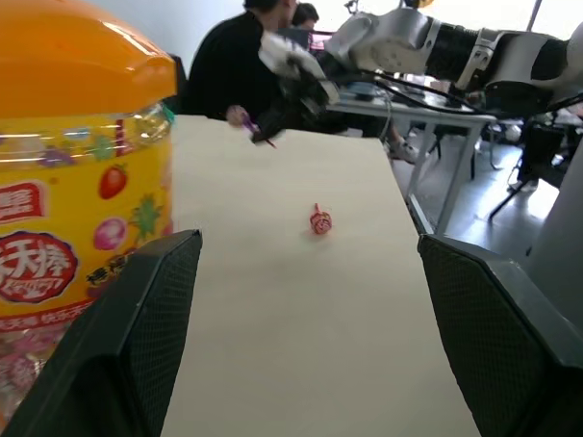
Query: How far away from the viewer does pixel (75,152) sit, in millimetres? Answer in JSON.
Result: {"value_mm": 150}
Query: Let me know how far beyond pixel (28,357) pixel (523,58) sits along the viewing direction. (in millimetres) Answer in JSON.
Result: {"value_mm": 177}
Query: how far away is pixel (496,303) from the camera in this shot
(in millimetres) Answer in JSON.
Result: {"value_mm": 67}
